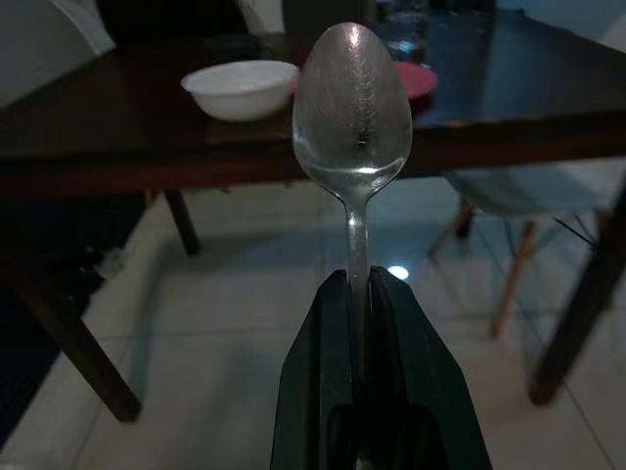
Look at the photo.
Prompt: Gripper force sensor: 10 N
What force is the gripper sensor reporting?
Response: 10 N

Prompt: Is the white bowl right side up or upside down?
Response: The white bowl is right side up.

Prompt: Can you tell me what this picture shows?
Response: A dark gripper holds a metal spoon upright in front of a dark table with a white bowl and a reddish-pink dish on it, above a pale tiled floor in a dim room.

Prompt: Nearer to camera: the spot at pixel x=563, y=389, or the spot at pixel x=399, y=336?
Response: The spot at pixel x=399, y=336.

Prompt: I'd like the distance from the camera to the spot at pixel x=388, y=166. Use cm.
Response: The camera is 12.7 centimetres from the spot at pixel x=388, y=166.

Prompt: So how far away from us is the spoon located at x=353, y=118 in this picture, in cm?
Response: Estimated at 12.6 centimetres.

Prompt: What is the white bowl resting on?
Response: It is resting on a dark table.

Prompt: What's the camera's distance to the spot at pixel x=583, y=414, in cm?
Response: The depth is 84.7 centimetres.

